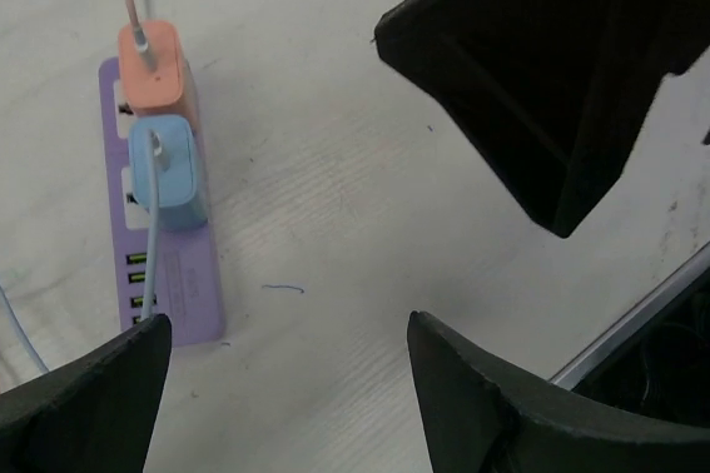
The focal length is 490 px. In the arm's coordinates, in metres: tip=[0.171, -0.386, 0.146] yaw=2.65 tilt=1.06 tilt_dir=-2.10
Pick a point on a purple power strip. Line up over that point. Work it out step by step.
Purple power strip: pixel (188, 275)
Going straight down, the gripper lands at: (280, 334)
Error right in the image ≈ -0.048 m
Error up in the image ≈ 0.028 m
Image right, in the arm's axes = (cos(yaw), sin(yaw)) = (cos(2.65), sin(2.65)) = (-0.882, 0.472)
Image up, in the arm's axes = (-sin(yaw), cos(yaw)) = (-0.472, -0.882)
Move = error right · image right + error up · image up = -0.048 · (-0.882, 0.472) + 0.028 · (-0.472, -0.882) = (0.029, -0.047) m
New position = tip + move = (0.171, -0.386) + (0.029, -0.047) = (0.200, -0.433) m
Distance to move = √(0.029² + (-0.047)²) = 0.055 m
Lined up already (within 0.02 m)? 0.055 ≥ 0.02, so no
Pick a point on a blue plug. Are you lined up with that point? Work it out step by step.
Blue plug: pixel (182, 203)
Going straight down, the gripper lands at: (280, 334)
Error right in the image ≈ -0.045 m
Error up in the image ≈ 0.053 m
Image right, in the arm's axes = (cos(yaw), sin(yaw)) = (cos(2.65), sin(2.65)) = (-0.882, 0.472)
Image up, in the arm's axes = (-sin(yaw), cos(yaw)) = (-0.472, -0.882)
Move = error right · image right + error up · image up = -0.045 · (-0.882, 0.472) + 0.053 · (-0.472, -0.882) = (0.015, -0.068) m
New position = tip + move = (0.171, -0.386) + (0.015, -0.068) = (0.186, -0.454) m
Distance to move = √(0.015² + (-0.068)²) = 0.070 m
Lined up (within 0.02 m)? 0.070 ≥ 0.02, so no
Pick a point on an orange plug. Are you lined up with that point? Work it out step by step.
Orange plug: pixel (163, 90)
Going straight down, the gripper lands at: (280, 334)
Error right in the image ≈ -0.057 m
Error up in the image ≈ 0.104 m
Image right, in the arm's axes = (cos(yaw), sin(yaw)) = (cos(2.65), sin(2.65)) = (-0.882, 0.472)
Image up, in the arm's axes = (-sin(yaw), cos(yaw)) = (-0.472, -0.882)
Move = error right · image right + error up · image up = -0.057 · (-0.882, 0.472) + 0.104 · (-0.472, -0.882) = (0.001, -0.119) m
New position = tip + move = (0.171, -0.386) + (0.001, -0.119) = (0.172, -0.505) m
Distance to move = √(0.001² + (-0.119)²) = 0.119 m
Lined up (within 0.02 m)? 0.119 ≥ 0.02, so no
